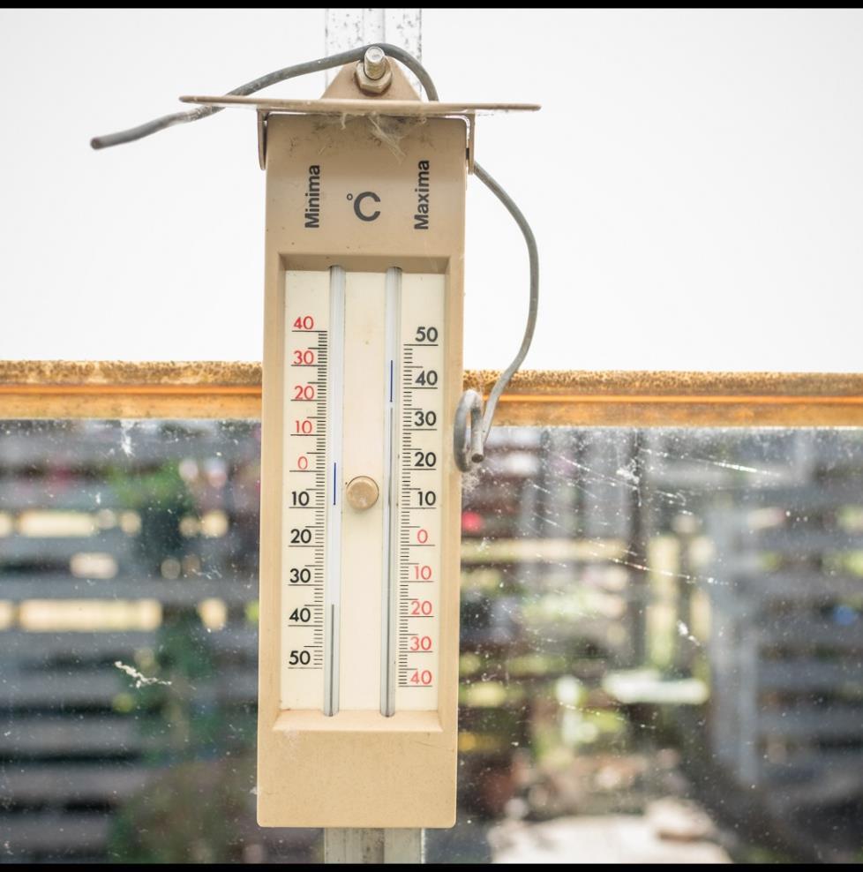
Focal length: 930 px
Can you estimate how long the thermometer at (362, 438) is? In inches, please.
Answer: ~9.1 inches
Would a ruler show the thermometer at (362, 438) as wider than 1.3 inches?
Answer: Yes
Distance of the thermometer at (362, 438) from the lens? In inches, please.
Answer: ~11.0 inches
